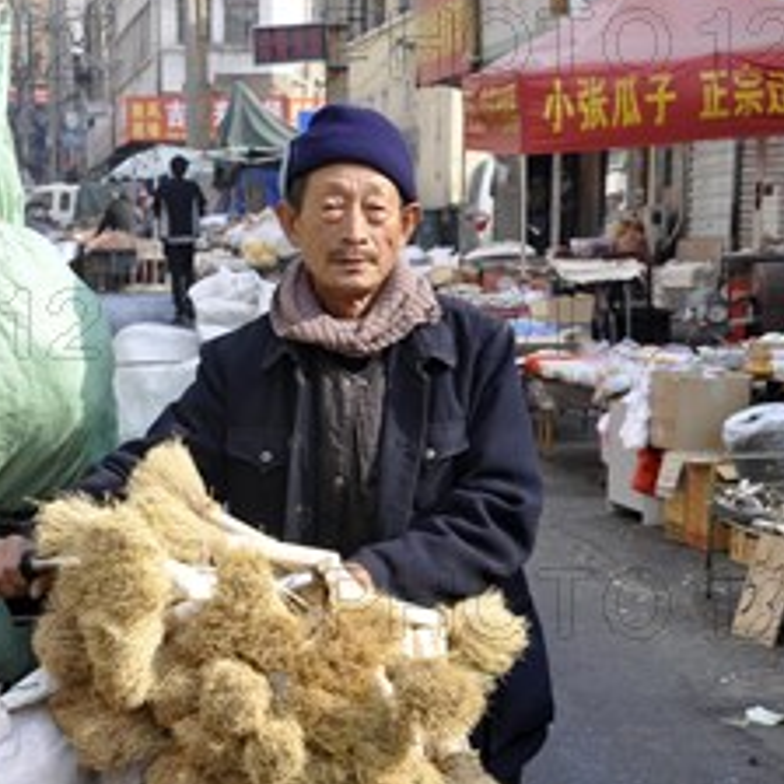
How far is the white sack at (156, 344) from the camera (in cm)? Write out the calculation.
Edge pixels: (113, 344), (198, 344)
Physical span: about 17.4 cm
Apparent span = 198 - 113 = 85 px
Focal length: about 2130 px
Distance = focal length * physical span / apparent span = 2130 * 17.4 / 85 = 436.0 cm
